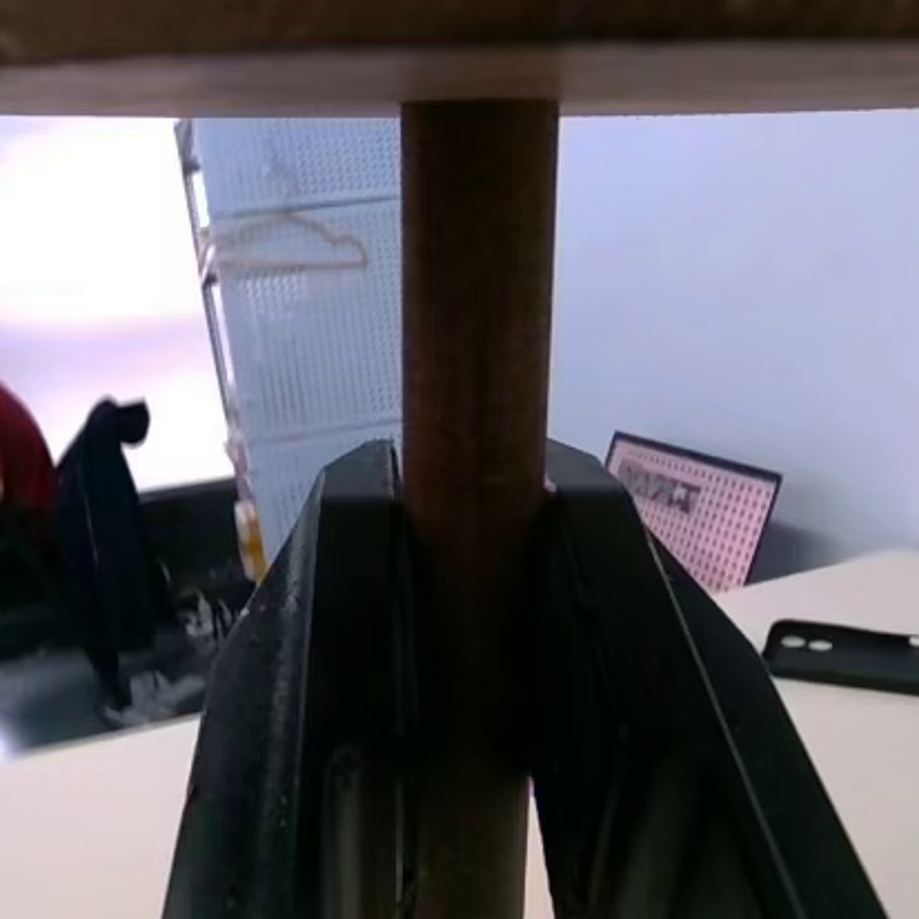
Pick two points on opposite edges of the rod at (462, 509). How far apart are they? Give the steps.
Physical size: about 1.1 cm
Edges: (408, 509), (537, 509)
Size in pixels = 537 - 408 = 129 px
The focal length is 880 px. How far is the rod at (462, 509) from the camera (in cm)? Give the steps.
Distance from the camera = focal length * physical size / size in pixels = 880 * 1.1 / 129 = 7.5 cm
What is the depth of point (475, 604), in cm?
7.4
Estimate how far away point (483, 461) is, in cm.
7.3
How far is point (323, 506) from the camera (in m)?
0.075
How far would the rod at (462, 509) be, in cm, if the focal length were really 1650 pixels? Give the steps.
Distance from the camera = focal length * physical size / size in pixels = 1650 * 1.1 / 129 = 14.1 cm
